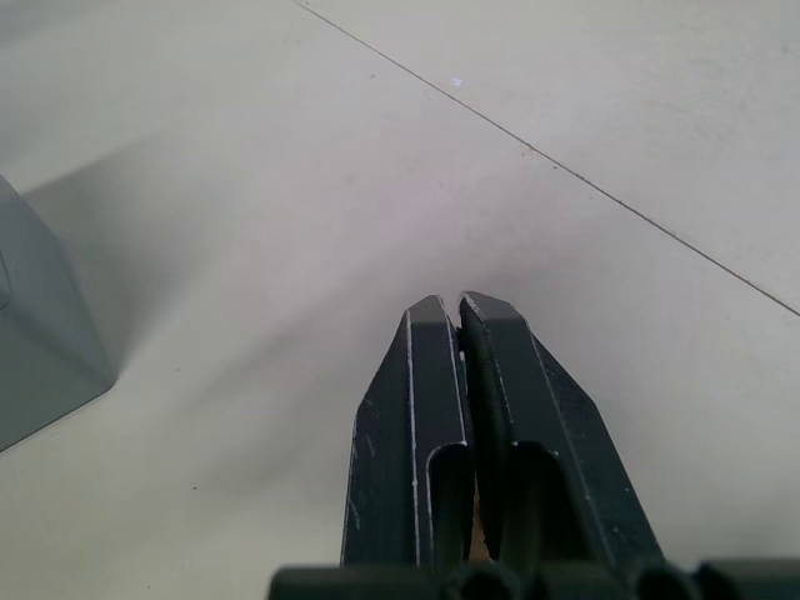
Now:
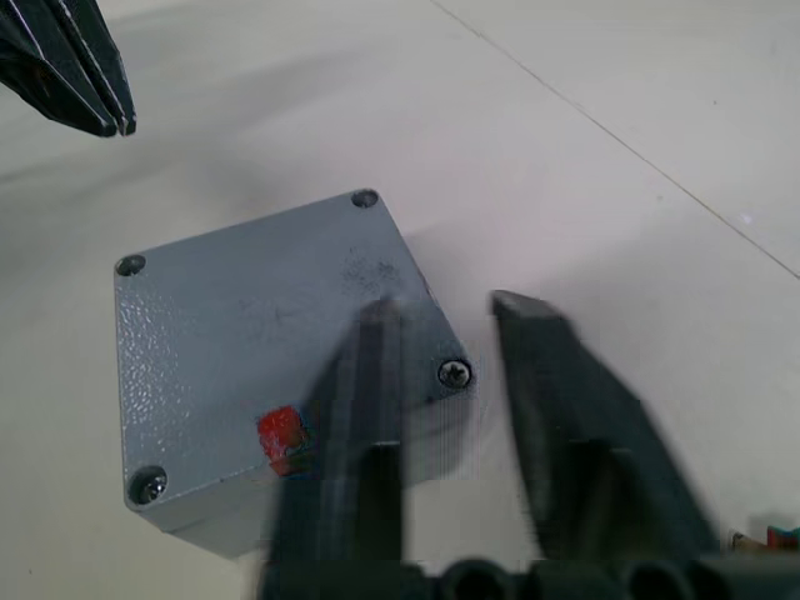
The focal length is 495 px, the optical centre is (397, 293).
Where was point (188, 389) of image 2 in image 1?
out of view
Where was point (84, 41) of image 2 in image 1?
out of view
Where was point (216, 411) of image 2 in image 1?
out of view
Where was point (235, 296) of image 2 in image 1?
out of view
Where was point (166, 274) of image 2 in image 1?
out of view
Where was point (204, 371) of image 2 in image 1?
out of view
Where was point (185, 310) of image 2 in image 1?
out of view
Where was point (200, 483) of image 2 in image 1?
out of view
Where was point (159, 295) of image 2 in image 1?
out of view
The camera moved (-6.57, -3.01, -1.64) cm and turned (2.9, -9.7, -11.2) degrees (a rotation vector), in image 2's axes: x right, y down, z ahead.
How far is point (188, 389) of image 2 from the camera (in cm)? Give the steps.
Match in image 1: out of view, so can't triangulate
Depth ≈ 11.3 cm
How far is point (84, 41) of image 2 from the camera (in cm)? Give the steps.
Match in image 1: out of view, so can't triangulate
Depth ≈ 10.5 cm
